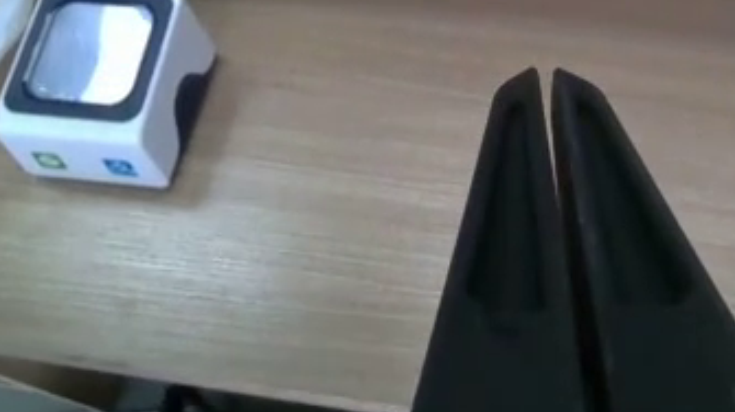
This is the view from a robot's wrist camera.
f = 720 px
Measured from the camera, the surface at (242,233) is 44.3 cm away.
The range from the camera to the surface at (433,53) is 48.4 cm.
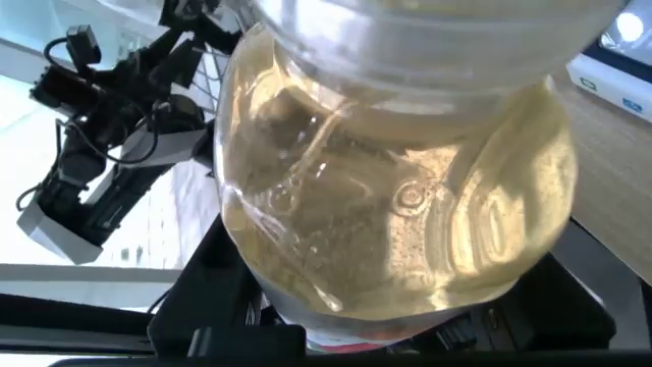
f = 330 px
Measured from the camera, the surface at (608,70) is 28.6 cm away.
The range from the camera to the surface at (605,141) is 32.1 cm.
